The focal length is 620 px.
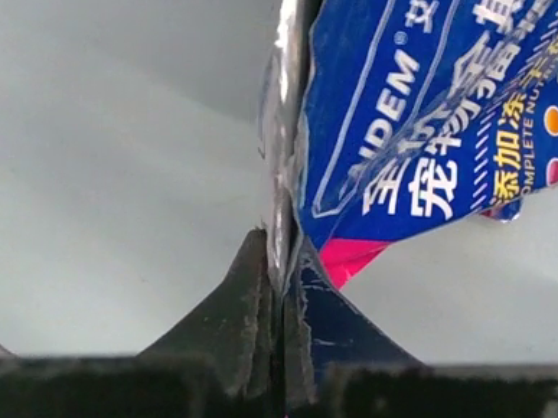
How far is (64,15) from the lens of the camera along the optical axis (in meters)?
0.518

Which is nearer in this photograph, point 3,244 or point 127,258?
point 127,258

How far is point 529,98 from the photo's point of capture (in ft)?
0.718

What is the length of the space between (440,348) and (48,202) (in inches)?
13.95

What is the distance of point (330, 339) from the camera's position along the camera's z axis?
3.36 inches

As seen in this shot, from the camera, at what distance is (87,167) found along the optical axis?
1.732ft

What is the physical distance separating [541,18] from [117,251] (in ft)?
1.383

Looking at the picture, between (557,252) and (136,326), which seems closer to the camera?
(557,252)

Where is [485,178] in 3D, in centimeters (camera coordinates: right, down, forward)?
(6.9, -1.1, 20.7)

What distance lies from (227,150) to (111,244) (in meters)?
0.139

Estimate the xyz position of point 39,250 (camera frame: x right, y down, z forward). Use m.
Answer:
(-0.216, 0.036, 0.564)

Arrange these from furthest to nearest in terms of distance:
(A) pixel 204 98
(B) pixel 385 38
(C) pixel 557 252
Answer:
(A) pixel 204 98 > (C) pixel 557 252 > (B) pixel 385 38

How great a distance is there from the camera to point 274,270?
0.116m

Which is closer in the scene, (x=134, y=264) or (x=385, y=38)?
(x=385, y=38)

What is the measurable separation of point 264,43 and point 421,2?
322 mm

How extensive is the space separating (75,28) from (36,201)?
0.158 m

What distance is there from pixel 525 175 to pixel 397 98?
0.105 metres

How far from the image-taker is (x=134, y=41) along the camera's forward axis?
0.491m

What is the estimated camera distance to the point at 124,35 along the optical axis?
19.44 inches

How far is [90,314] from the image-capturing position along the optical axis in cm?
54.7

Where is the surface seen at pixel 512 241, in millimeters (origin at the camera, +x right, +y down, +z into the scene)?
(147, 20, 388)

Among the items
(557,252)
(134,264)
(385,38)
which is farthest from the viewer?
(134,264)

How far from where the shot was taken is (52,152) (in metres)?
0.543
